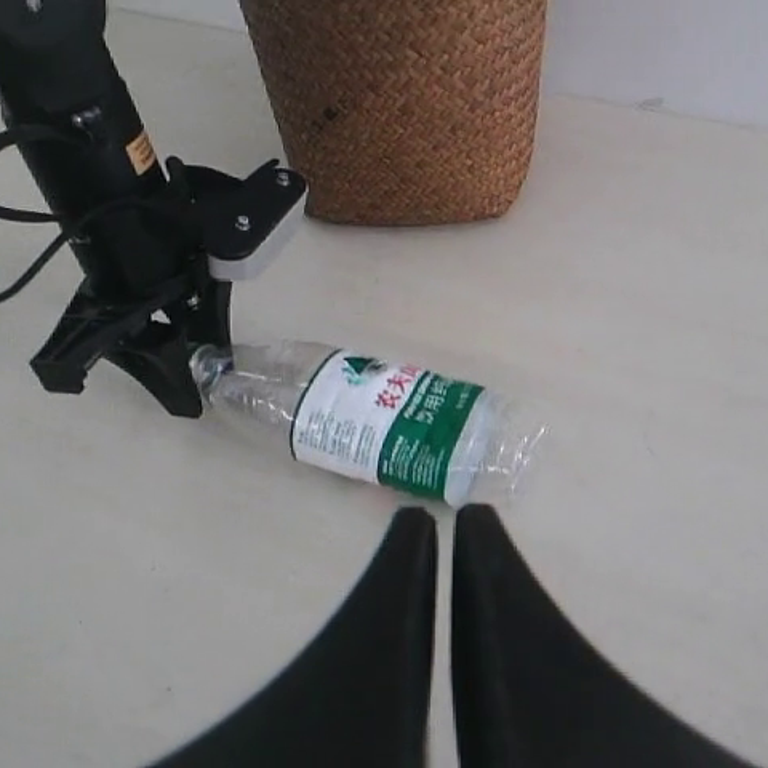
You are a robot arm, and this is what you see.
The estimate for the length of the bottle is 20.2 cm.
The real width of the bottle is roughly 6.7 cm.
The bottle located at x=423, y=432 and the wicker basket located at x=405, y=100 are 22.9 cm apart.
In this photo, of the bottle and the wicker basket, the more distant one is the wicker basket.
